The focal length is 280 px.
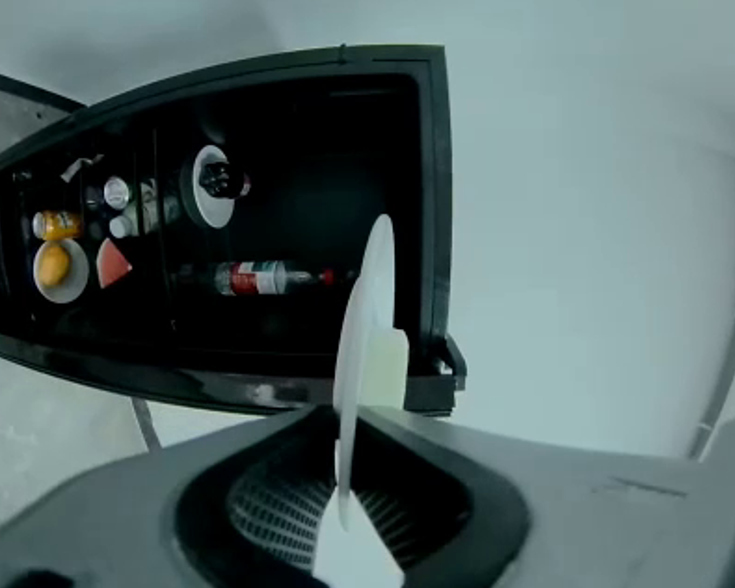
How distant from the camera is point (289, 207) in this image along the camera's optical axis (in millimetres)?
561

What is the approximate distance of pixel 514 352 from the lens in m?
0.784

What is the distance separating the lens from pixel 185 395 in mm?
290

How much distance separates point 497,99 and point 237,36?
67.3 centimetres

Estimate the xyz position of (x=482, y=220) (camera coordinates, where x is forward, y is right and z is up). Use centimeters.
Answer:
(69.6, 30.1, 18.6)

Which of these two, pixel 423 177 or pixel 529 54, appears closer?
pixel 423 177

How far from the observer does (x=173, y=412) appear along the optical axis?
0.832 meters

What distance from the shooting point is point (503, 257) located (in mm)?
721

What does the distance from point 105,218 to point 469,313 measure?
0.886 m

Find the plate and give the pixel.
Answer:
(371, 320)

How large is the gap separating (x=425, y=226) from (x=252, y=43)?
63.5cm

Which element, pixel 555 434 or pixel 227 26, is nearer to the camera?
pixel 227 26

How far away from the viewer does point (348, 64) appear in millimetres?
251

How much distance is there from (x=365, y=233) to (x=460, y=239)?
275 mm

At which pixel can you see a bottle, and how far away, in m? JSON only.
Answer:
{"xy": [259, 281], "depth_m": 0.491}

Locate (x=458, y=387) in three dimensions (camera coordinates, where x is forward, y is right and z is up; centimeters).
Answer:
(30.5, 10.2, -10.5)

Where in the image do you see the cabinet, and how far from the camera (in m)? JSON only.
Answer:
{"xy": [287, 229], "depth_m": 0.571}

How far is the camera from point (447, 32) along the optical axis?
545 mm

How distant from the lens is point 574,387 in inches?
32.12

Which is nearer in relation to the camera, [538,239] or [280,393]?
[280,393]
